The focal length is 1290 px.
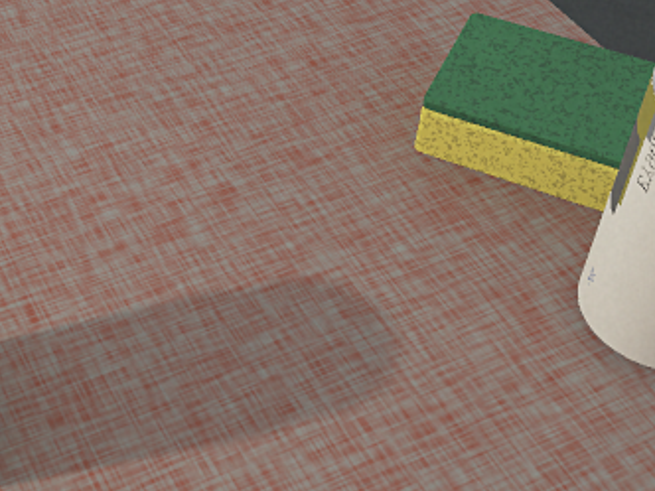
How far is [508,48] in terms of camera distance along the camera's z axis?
615 mm

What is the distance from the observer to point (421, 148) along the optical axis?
0.605 metres

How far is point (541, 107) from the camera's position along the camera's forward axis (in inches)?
23.14

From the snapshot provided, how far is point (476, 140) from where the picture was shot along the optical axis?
23.23 inches
